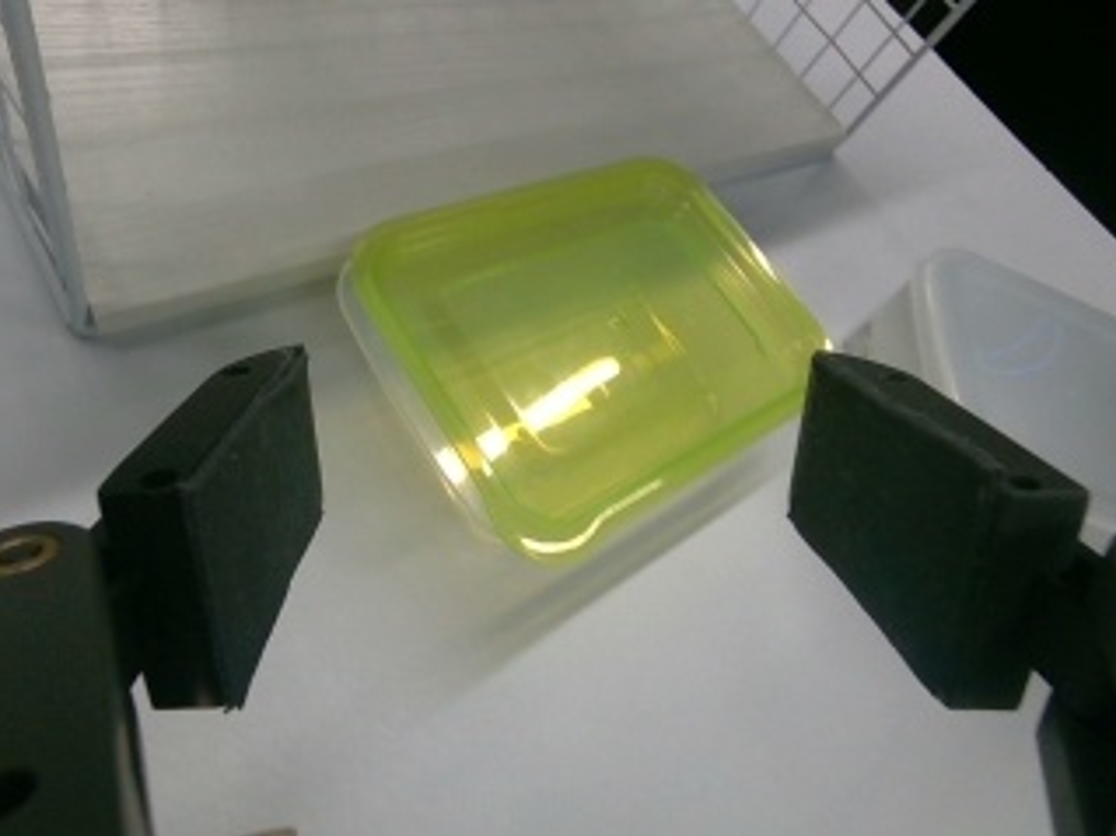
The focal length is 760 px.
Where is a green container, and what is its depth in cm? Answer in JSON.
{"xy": [578, 330], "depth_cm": 27.3}
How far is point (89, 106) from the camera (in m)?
0.25
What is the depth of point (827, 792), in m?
0.24
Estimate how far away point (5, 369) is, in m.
0.21
